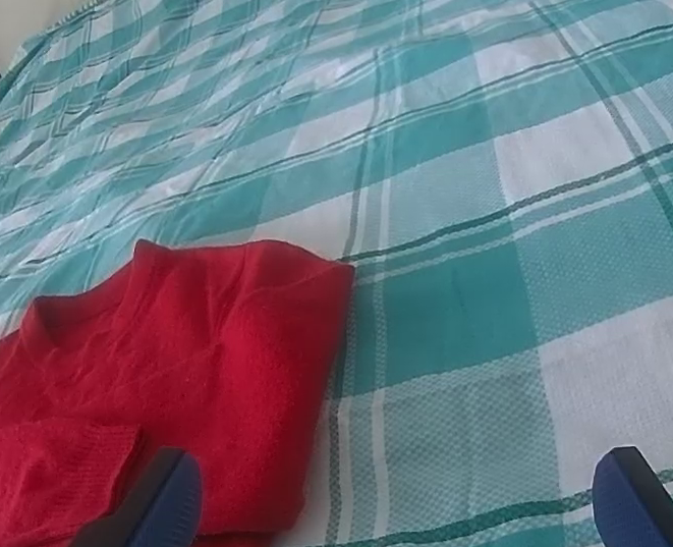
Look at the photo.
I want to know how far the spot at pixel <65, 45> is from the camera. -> approx. 60.8 inches
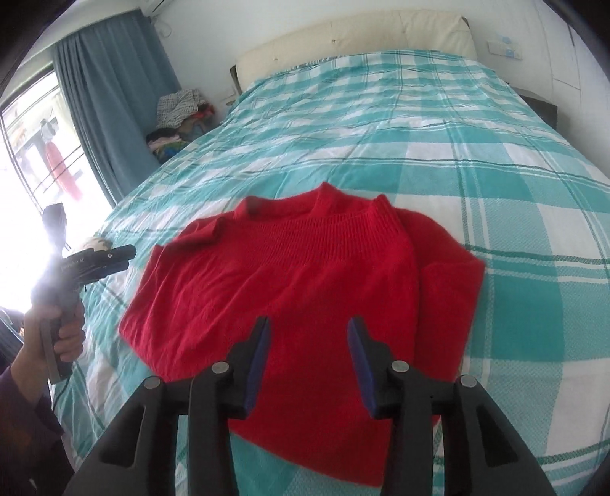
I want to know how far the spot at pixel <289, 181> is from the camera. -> approx. 14.1 inches
